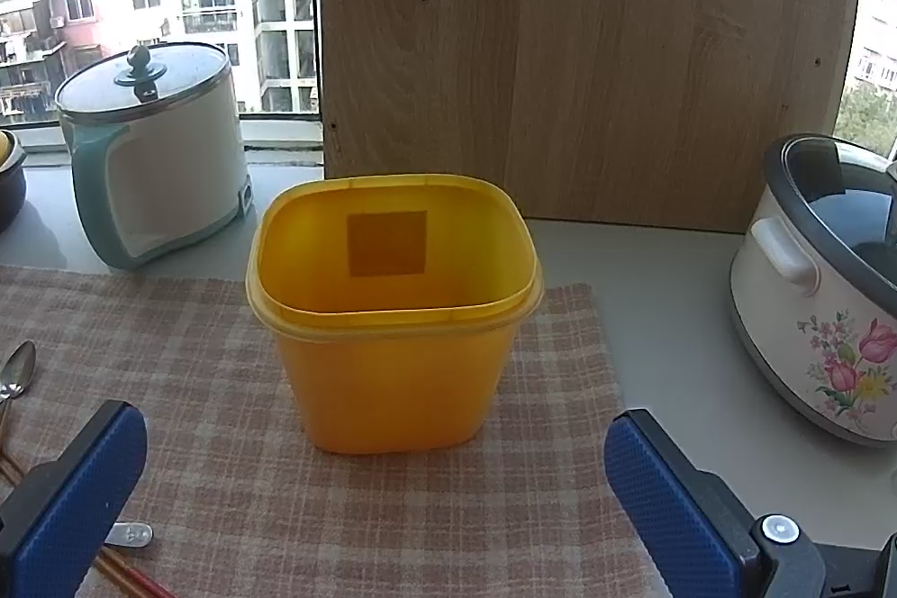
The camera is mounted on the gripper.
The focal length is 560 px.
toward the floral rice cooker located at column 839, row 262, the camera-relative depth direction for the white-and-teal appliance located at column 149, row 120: closer
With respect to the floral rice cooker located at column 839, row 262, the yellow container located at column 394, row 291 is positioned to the left in the frame.
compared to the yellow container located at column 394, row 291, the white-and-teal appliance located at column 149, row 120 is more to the left in this shot.
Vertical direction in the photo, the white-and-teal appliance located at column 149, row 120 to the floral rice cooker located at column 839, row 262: down.
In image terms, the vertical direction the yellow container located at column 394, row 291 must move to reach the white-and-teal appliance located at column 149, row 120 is up.
